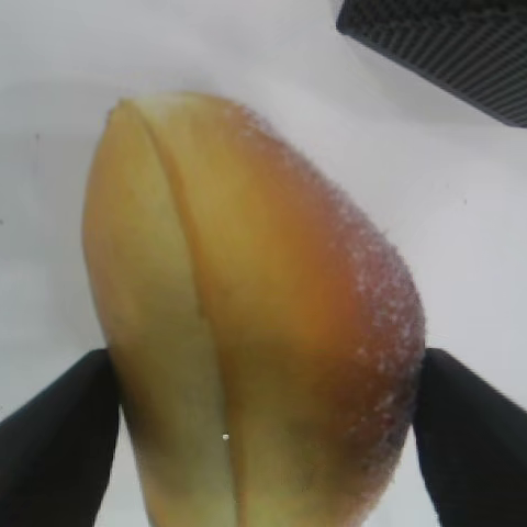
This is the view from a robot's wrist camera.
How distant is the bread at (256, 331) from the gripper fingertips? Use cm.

4.0 cm

